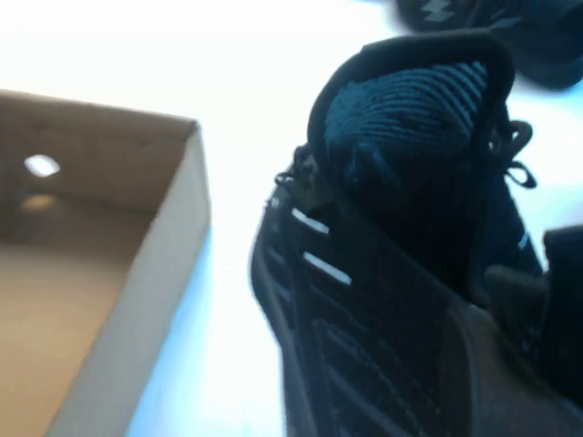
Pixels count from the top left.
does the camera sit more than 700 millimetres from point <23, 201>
No
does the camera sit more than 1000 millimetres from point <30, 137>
No
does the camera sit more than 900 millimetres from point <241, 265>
No
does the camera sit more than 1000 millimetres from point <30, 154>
No
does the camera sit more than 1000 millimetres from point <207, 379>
No
